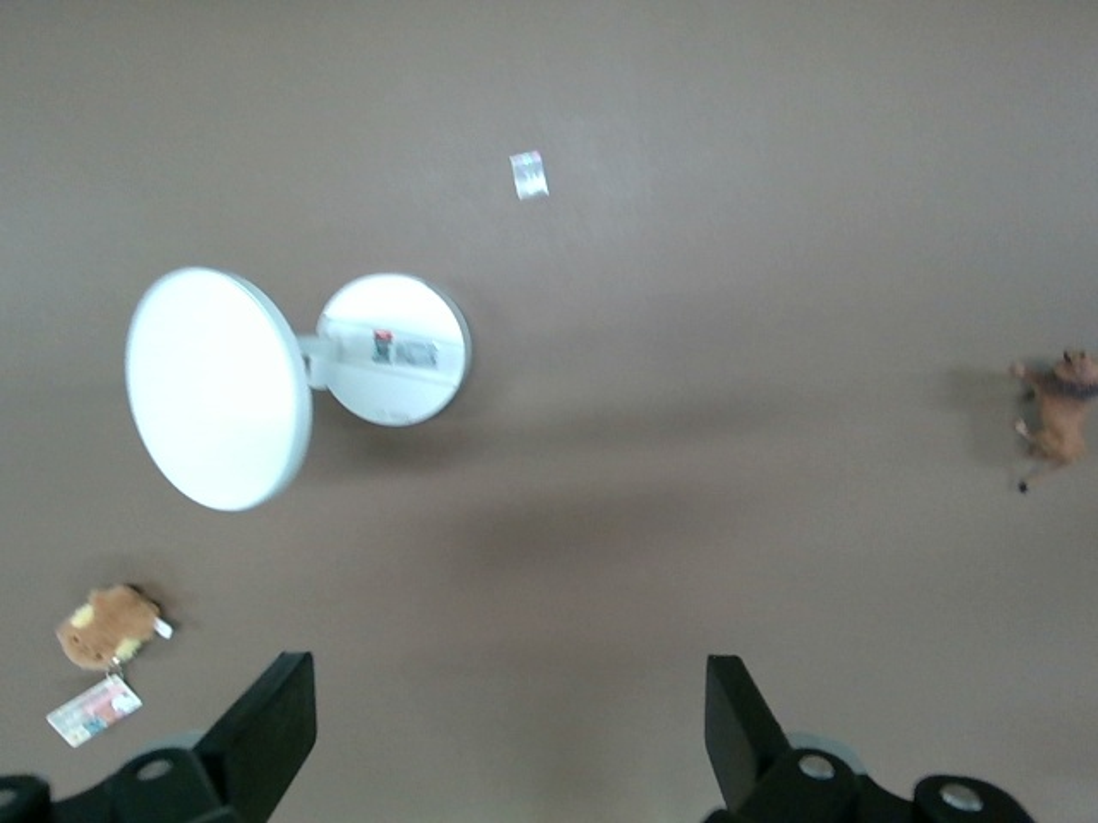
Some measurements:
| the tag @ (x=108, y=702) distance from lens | 0.641 m |
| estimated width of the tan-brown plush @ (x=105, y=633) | 0.082 m |
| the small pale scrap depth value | 0.531 m |
